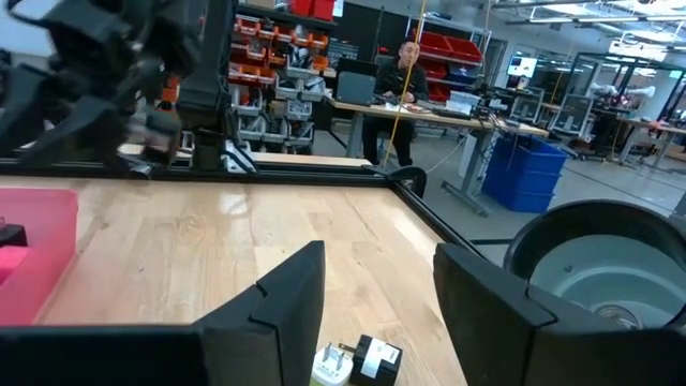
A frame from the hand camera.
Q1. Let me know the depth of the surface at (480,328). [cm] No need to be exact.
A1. Its depth is about 8 cm.

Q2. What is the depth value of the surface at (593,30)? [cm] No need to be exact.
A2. Depth: 486 cm.

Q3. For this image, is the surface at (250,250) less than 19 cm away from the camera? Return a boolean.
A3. False

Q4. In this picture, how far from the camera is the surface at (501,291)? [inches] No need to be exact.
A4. Estimated at 3 in.

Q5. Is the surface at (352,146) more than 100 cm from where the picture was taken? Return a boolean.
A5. True

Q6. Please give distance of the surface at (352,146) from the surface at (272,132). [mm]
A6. 639 mm or so.

